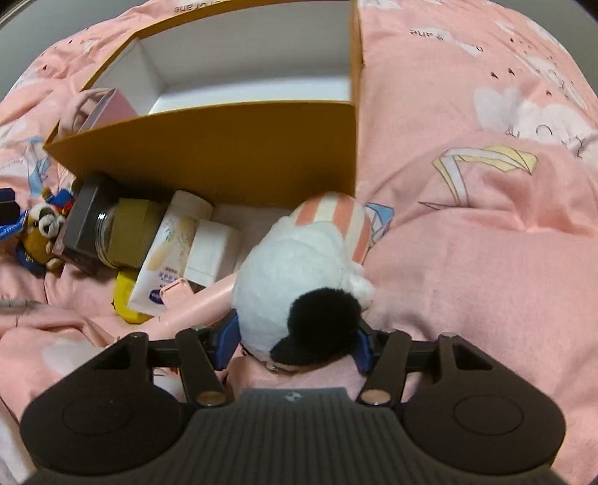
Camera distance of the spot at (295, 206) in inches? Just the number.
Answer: 8.8
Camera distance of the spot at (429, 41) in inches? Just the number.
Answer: 10.5
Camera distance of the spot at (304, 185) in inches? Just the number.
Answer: 7.6
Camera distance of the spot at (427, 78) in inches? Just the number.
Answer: 9.0
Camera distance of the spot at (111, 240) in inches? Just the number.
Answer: 8.6
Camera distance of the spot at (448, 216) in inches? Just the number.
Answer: 5.5
